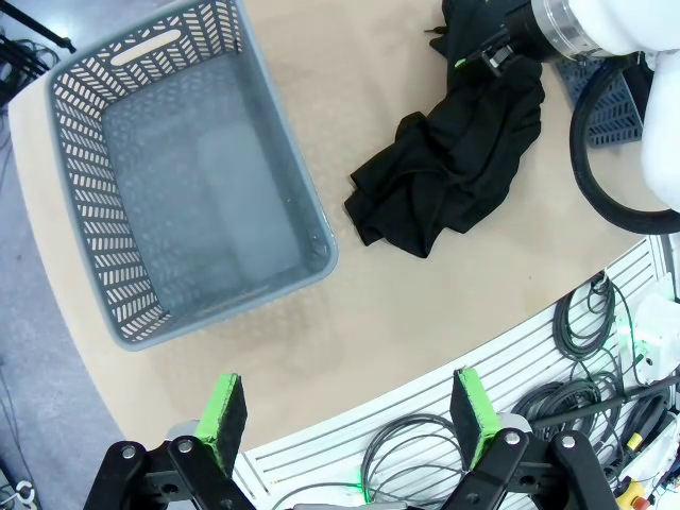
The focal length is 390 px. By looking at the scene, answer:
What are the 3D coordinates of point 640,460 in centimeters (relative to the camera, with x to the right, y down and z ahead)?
(76.7, 51.3, 65.0)

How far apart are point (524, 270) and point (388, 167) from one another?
23.5 centimetres

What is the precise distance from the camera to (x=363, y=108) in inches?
17.63

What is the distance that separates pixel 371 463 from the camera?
0.611 m

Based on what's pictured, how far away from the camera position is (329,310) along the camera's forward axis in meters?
0.454

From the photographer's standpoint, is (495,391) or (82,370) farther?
(82,370)

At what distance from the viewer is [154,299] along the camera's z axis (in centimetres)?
41.9

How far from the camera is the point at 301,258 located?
439 mm

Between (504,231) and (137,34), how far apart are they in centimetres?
49.4

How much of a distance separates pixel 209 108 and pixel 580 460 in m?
0.470

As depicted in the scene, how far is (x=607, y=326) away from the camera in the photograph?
2.148ft

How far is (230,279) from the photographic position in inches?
17.09

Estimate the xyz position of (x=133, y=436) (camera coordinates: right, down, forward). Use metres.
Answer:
(-0.276, 0.242, 0.432)

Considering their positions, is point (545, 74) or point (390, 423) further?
point (390, 423)

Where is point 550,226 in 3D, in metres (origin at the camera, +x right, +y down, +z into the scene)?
(0.300, -0.044, 0.483)

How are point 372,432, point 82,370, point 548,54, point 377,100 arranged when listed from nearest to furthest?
point 548,54 → point 377,100 → point 372,432 → point 82,370

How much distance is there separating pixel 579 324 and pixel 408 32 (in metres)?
0.612

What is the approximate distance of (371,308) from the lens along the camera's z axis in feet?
1.506

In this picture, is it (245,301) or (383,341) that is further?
(383,341)

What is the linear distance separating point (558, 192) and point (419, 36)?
0.292 m

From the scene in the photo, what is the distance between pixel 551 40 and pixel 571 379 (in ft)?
2.211

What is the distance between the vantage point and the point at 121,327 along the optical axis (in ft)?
1.055

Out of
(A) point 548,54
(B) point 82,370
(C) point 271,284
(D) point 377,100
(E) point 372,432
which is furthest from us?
(B) point 82,370
